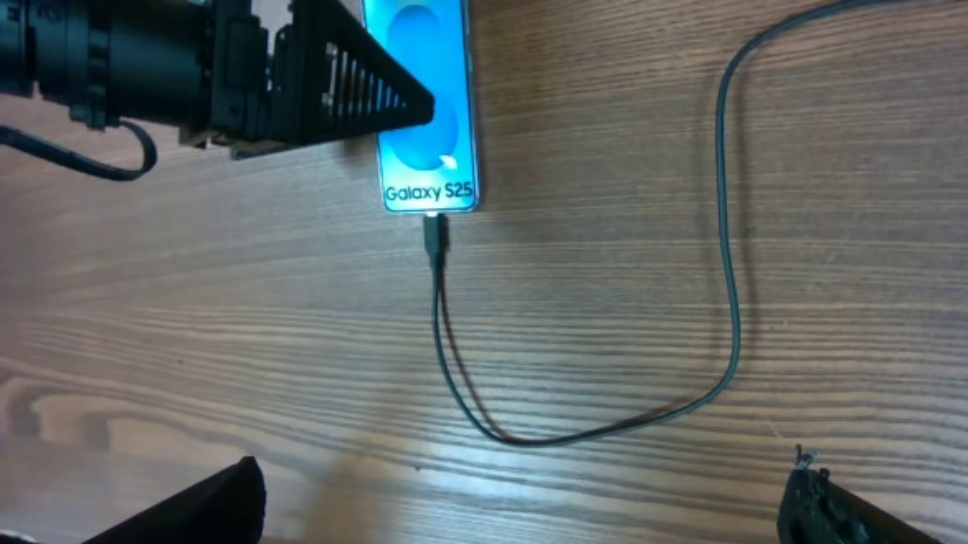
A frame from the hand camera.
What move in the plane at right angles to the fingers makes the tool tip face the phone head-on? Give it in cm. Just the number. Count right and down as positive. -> (-6.3, -8.5)
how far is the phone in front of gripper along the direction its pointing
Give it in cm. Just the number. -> 27.9
